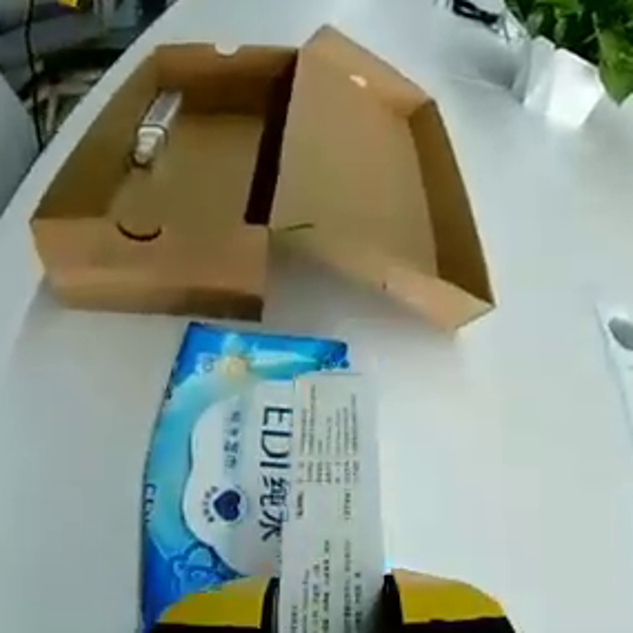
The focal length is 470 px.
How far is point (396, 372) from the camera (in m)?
0.324
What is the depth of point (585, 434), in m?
0.321
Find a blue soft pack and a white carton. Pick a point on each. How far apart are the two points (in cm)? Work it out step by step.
Blue soft pack: at (234, 514), depth ~ 22.4 cm
White carton: at (334, 558), depth ~ 11.5 cm
Gap across the image ~ 5.4 cm
Depth gap = 22.4 - 11.5 = 10.9 cm
Distance = sqrt(gap across the image**2 + depth gap**2) = sqrt(5.4**2 + 10.9**2) = 12.2 cm
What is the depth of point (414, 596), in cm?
9.4
